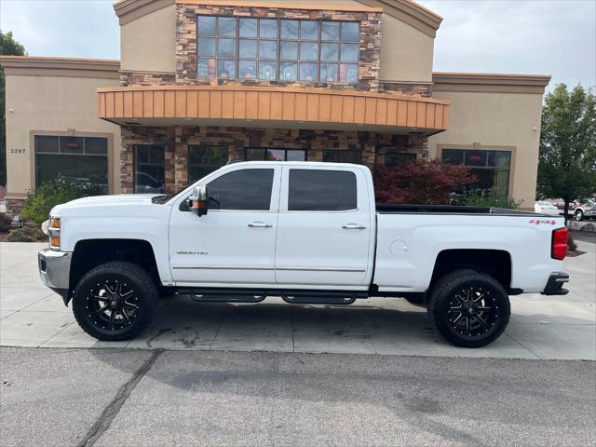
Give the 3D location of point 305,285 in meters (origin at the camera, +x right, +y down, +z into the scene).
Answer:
(0.09, 0.72, 5.56)

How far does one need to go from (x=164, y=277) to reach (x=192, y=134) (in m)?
11.0

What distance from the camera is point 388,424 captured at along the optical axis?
12.6 feet

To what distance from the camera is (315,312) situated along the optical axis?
280 inches

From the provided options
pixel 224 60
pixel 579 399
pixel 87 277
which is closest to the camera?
pixel 579 399

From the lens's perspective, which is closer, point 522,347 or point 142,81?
point 522,347

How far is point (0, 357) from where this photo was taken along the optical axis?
5059mm

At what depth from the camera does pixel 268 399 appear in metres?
4.20

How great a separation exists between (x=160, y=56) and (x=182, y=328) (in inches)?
473

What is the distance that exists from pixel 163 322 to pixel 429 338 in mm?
3489

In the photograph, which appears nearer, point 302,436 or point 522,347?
point 302,436

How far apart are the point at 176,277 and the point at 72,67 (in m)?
14.0

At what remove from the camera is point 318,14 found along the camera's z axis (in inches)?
609

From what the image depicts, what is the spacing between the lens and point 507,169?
17.4 meters

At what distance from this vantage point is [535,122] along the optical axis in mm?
17266

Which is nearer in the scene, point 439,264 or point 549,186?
point 439,264

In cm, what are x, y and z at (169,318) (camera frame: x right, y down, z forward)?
(-179, 131, 664)

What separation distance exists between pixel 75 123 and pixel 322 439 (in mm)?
16128

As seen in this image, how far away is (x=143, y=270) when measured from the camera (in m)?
5.63

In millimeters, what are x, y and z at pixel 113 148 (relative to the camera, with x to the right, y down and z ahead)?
(-6441, -2612, 16703)

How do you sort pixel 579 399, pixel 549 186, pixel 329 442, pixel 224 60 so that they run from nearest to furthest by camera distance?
pixel 329 442 < pixel 579 399 < pixel 224 60 < pixel 549 186

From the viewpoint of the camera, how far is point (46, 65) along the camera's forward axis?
16.4 m

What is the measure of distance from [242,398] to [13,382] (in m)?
2.15
